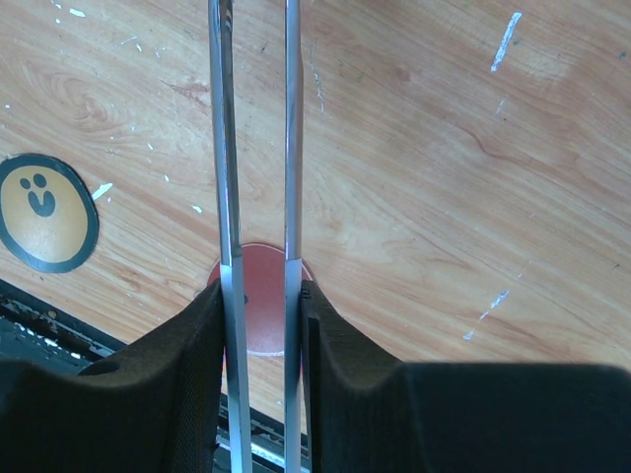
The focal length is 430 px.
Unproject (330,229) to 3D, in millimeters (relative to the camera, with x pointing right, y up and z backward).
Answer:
(9, 4, -256)

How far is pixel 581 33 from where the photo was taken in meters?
0.20

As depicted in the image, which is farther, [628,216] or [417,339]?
[417,339]

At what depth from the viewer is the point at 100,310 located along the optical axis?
1.010 ft

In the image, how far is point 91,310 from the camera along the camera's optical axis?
30.9 centimetres

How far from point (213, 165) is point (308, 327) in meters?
0.17

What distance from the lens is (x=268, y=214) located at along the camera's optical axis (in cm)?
25.7

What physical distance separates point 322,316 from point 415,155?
15.0 centimetres

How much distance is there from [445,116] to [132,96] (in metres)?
0.17

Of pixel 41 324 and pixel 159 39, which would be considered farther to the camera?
pixel 41 324

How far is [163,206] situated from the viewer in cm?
26.3

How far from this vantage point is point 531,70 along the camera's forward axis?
20.7cm

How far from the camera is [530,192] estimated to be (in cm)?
23.2

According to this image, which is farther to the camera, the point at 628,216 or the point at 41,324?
the point at 41,324

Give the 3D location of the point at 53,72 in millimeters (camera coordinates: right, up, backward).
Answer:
(-152, 96, -234)

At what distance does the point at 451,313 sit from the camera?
0.27 m

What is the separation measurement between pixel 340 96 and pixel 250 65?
5.0 cm

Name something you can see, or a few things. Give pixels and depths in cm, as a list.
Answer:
- red coaster [263,271]: 27.4 cm
- yellow smiley coaster [42,212]: 27.5 cm
